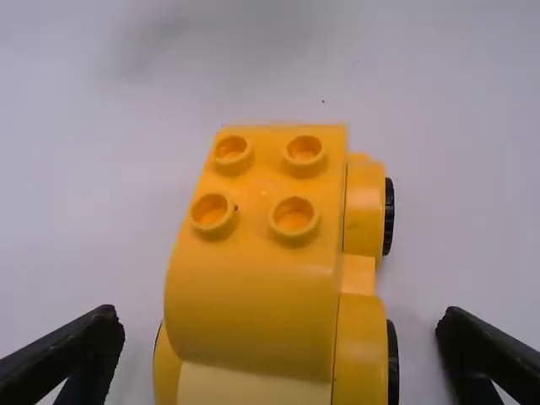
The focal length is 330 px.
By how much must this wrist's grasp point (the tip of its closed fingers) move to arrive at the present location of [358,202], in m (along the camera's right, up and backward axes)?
(0.021, 0.035, 0.009)

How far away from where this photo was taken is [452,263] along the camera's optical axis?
0.369 ft

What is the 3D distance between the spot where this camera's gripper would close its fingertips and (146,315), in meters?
0.052

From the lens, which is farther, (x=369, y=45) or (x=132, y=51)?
(x=132, y=51)

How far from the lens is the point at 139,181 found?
0.505 ft

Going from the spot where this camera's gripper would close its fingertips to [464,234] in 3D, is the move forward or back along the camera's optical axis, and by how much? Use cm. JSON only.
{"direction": "forward", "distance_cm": 2.3}

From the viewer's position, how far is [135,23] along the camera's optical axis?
0.248m

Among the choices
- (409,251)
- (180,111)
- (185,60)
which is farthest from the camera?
(185,60)

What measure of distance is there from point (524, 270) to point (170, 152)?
0.153 meters

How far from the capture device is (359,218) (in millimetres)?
86

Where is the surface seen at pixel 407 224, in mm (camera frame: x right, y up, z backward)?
(49, -7, -123)

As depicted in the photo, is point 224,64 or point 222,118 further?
point 224,64

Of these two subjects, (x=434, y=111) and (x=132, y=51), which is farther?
(x=132, y=51)

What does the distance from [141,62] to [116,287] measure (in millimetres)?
157

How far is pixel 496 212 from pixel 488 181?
1.4cm

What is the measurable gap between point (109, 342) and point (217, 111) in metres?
0.123

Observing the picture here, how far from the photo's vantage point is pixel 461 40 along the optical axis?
0.182 m

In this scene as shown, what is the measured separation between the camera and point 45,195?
0.158 m

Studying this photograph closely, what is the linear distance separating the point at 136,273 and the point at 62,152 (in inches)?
3.70

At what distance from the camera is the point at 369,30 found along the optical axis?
199 mm

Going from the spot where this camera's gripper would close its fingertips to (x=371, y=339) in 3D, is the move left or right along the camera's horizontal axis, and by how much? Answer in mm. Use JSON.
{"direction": "right", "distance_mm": 19}

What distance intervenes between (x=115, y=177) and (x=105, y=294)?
0.196 feet

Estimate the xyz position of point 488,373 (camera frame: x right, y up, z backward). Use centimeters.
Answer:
(4.8, -3.8, -7.4)

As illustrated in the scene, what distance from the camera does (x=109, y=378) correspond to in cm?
8.8

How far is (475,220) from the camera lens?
12.0 cm

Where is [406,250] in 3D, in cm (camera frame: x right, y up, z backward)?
(4.6, -1.6, -11.8)

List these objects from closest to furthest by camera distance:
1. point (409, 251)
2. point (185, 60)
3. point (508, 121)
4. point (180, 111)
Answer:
point (409, 251)
point (508, 121)
point (180, 111)
point (185, 60)
